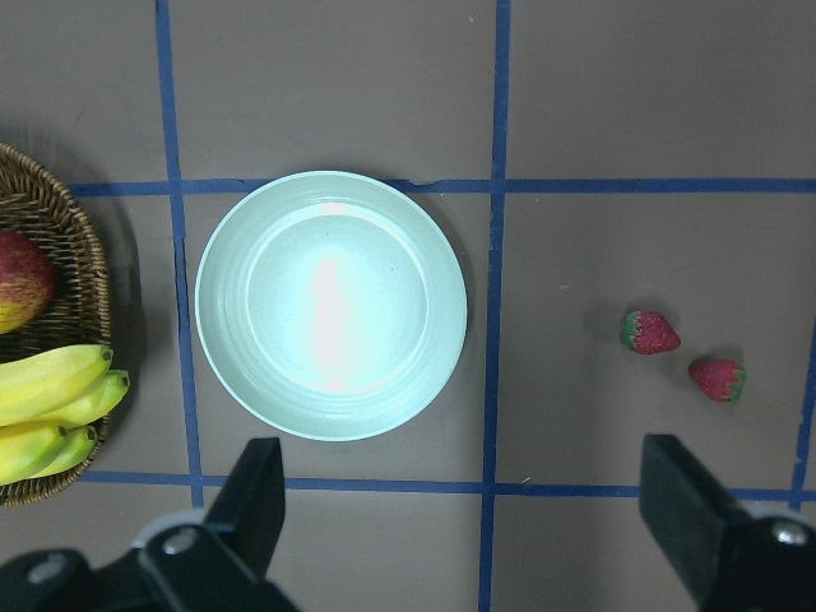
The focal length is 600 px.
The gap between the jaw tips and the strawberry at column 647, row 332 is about twenty-nine centimetres.
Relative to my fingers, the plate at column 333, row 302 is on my left.
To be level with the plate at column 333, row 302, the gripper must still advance twenty-eight centimetres.
